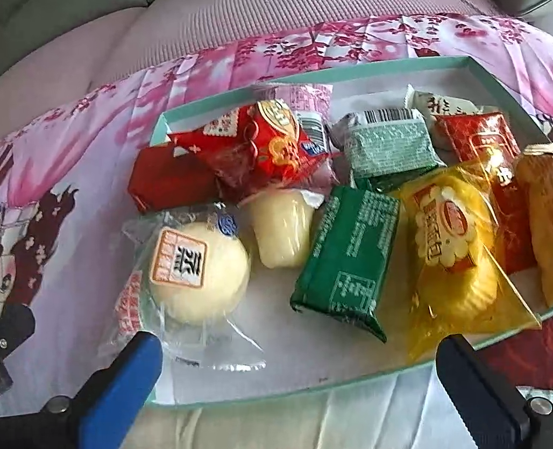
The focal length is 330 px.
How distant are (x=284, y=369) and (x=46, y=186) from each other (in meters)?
0.313

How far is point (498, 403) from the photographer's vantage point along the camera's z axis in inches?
2.35

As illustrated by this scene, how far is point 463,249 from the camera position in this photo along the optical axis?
0.415 feet

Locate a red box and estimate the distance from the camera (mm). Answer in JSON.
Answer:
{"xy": [170, 179], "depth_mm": 189}

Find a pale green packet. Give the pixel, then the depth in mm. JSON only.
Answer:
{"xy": [390, 144], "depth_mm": 190}

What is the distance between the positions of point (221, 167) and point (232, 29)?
1.128 ft

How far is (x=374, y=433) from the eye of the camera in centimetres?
13.3

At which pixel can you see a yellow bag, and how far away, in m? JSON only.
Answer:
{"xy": [452, 251], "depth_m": 0.130}

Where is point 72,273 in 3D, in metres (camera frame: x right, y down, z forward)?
(-0.163, 0.037, 0.226)

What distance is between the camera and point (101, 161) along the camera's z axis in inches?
11.56

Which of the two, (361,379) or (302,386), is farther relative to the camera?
(302,386)

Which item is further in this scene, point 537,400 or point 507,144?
point 507,144

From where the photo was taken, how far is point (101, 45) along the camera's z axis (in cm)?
59.4

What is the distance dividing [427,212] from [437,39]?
0.295m

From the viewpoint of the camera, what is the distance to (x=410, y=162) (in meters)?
0.183

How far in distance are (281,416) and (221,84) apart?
0.987 feet

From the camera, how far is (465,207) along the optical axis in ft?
0.448

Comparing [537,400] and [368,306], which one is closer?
[537,400]

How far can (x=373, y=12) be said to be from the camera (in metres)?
0.379

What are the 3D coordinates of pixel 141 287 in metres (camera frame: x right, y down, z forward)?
(-0.063, 0.029, 0.143)

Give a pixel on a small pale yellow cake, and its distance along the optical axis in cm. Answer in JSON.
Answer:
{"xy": [283, 227], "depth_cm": 17.3}

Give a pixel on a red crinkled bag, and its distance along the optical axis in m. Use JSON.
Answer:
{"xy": [264, 149], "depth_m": 0.148}
